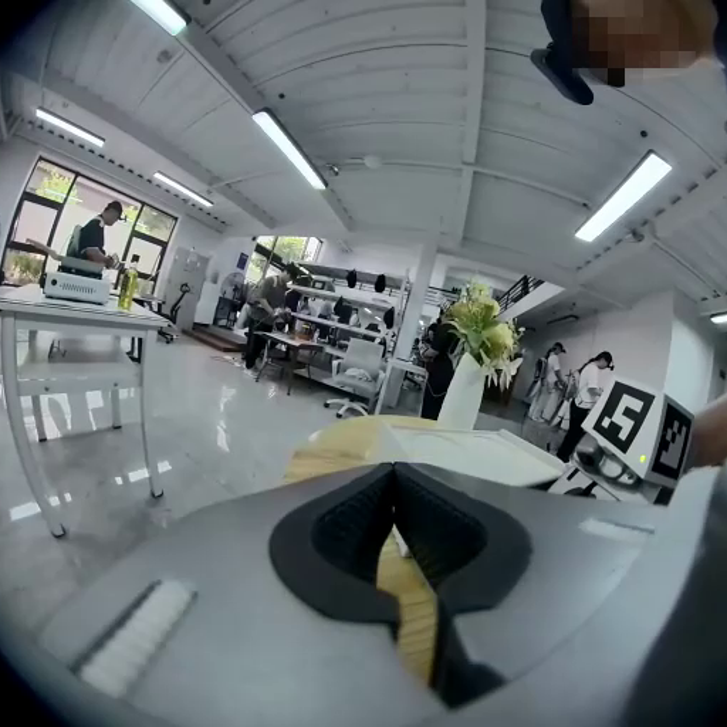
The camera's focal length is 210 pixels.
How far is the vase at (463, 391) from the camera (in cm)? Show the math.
Actual span ≈ 6.9 cm
Edges: (449, 388), (482, 396)
Apparent span = √((482 - 449)² + (396 - 388)²) = 34 px
Depth = focal length · actual span / apparent span = 210 · 6.9 / 34 = 42.6 cm
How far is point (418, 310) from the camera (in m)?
3.407
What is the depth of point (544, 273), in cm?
307.2
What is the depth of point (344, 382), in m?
2.489
